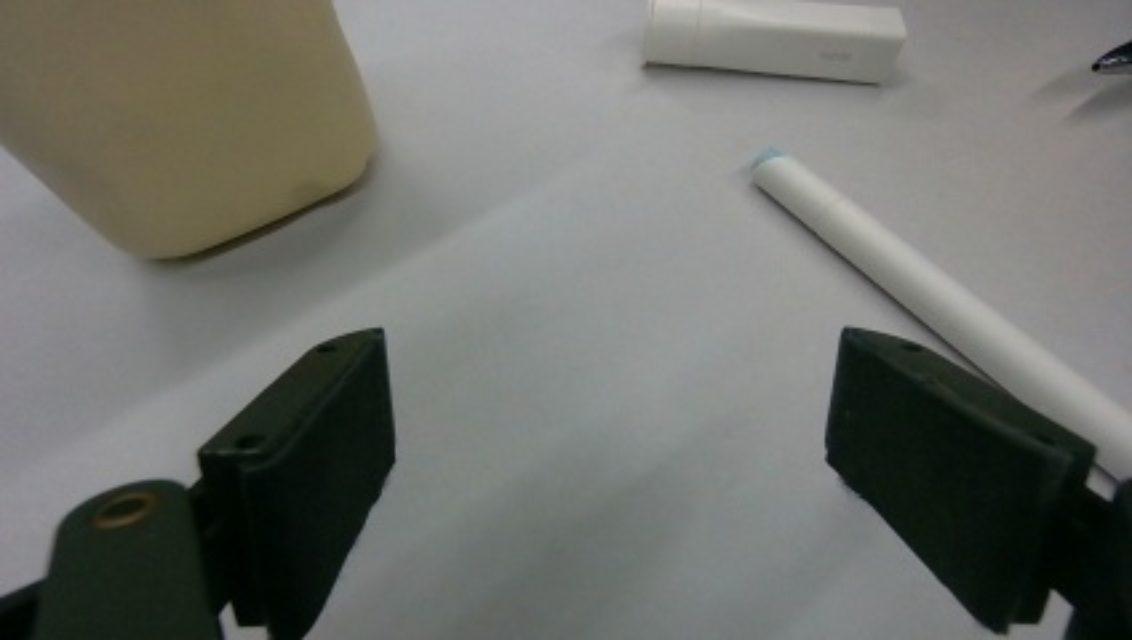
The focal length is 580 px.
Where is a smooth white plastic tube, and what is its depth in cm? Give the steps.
Location: (1013, 358)
Edges: (934, 328), (964, 291)
Apparent span = sqrt((964 - 934)^2 + (328 - 291)^2) = 48 px
Physical span: about 1.2 cm
Depth = focal length * physical span / apparent span = 580 * 1.2 / 48 = 14.5 cm
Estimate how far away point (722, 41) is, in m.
0.20
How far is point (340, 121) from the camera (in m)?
0.17
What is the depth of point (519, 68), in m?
0.23
